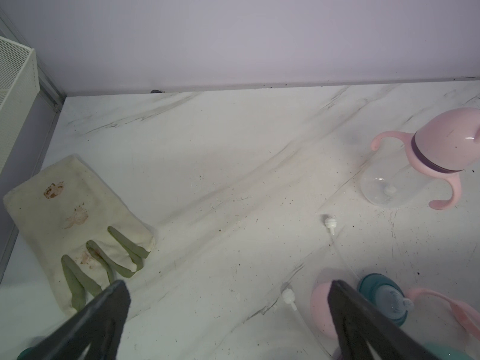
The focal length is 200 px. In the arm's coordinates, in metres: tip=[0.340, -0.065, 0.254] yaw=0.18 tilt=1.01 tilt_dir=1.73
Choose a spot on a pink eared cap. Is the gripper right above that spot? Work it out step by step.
Pink eared cap: pixel (457, 138)
Where the gripper would land: (226, 303)
Offset right in the picture: about 0.266 m
Offset up in the picture: about 0.153 m
Picture right, in the arm's axes = (cos(yaw), sin(yaw)) = (cos(0.18), sin(0.18)) = (0.984, 0.179)
Picture up, in the arm's axes = (-sin(yaw), cos(yaw)) = (-0.179, 0.984)
Move = offset right * picture right + offset up * picture up = 0.266 * (0.984, 0.179) + 0.153 * (-0.179, 0.984) = (0.234, 0.198) m
Goal = tip + move = (0.340, -0.065) + (0.234, 0.198) = (0.574, 0.133) m
Length of the move = sqrt(0.234^2 + 0.198^2) = 0.307 m
Lined up (within 0.02 m)? 0.307 >= 0.02, so no
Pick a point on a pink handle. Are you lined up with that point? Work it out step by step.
Pink handle: pixel (466, 314)
Where the gripper would land: (226, 303)
Offset right in the picture: about 0.342 m
Offset up in the picture: about -0.013 m
Picture right, in the arm's axes = (cos(yaw), sin(yaw)) = (cos(0.18), sin(0.18)) = (0.984, 0.179)
Picture up, in the arm's axes = (-sin(yaw), cos(yaw)) = (-0.179, 0.984)
Move = offset right * picture right + offset up * picture up = 0.342 * (0.984, 0.179) + (-0.013) * (-0.179, 0.984) = (0.339, 0.048) m
Goal = tip + move = (0.340, -0.065) + (0.339, 0.048) = (0.679, -0.017) m
Length of the move = sqrt(0.339^2 + 0.048^2) = 0.342 m
Lined up (within 0.02 m)? 0.342 >= 0.02, so no
